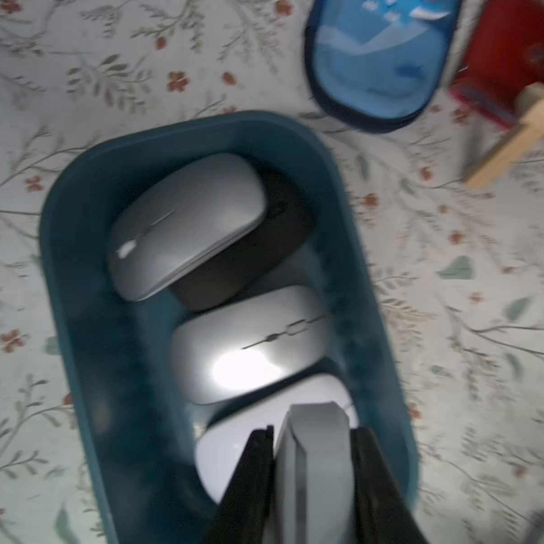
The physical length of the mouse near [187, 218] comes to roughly 108 mm.
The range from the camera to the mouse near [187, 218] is 177 mm.
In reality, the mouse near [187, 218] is 56 mm wide.
